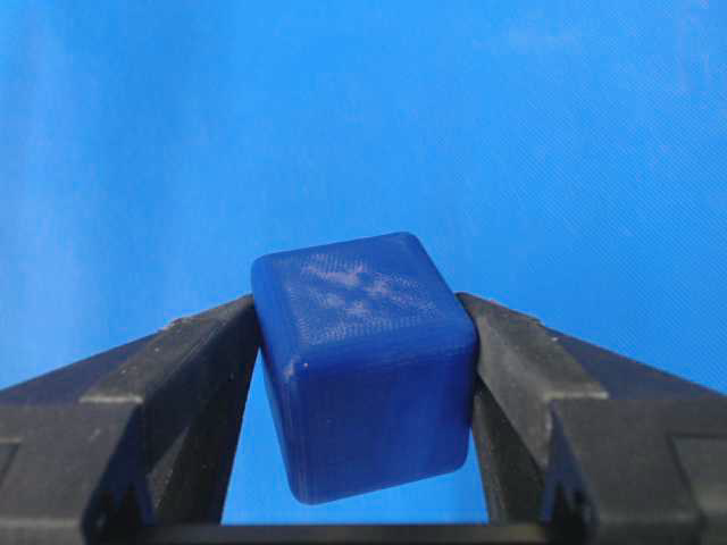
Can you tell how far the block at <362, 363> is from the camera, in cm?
13.5 centimetres
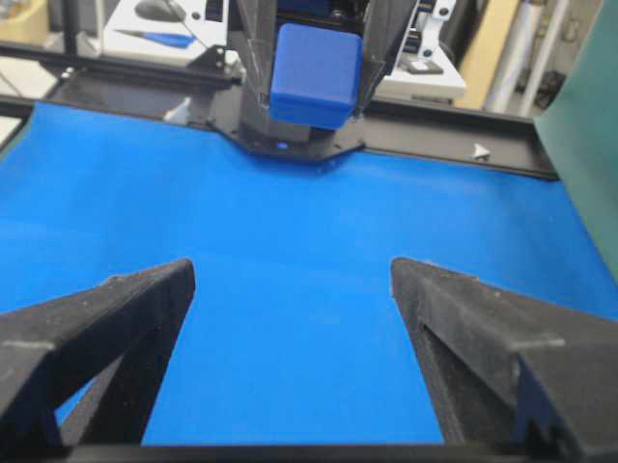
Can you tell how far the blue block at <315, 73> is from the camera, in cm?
30.3 centimetres
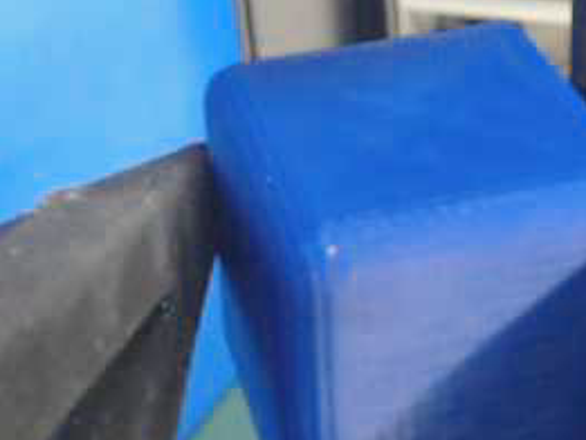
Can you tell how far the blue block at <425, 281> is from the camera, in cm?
13.9 centimetres
